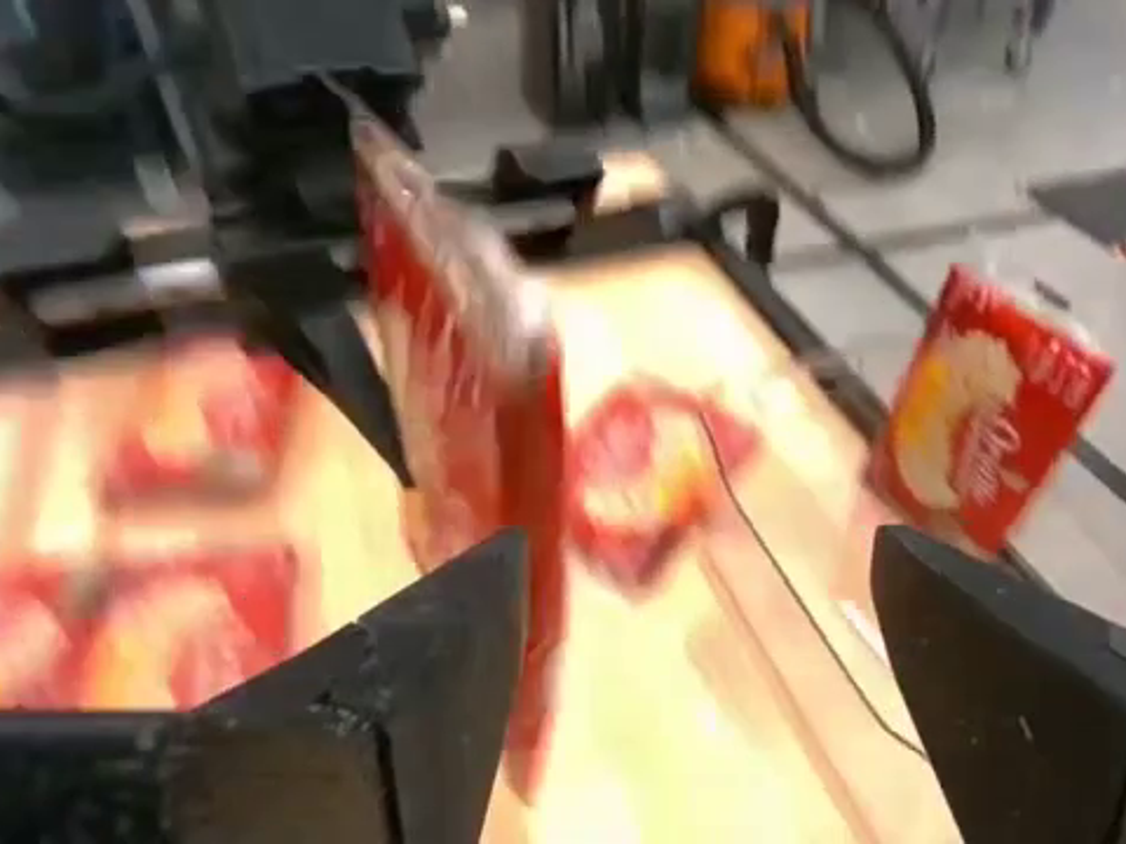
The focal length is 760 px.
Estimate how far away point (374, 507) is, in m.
0.48
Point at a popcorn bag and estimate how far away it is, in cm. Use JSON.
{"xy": [1009, 371], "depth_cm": 39.2}
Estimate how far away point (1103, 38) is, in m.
3.91
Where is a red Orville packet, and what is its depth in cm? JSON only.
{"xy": [646, 472], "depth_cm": 49.4}
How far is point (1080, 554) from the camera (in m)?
0.49
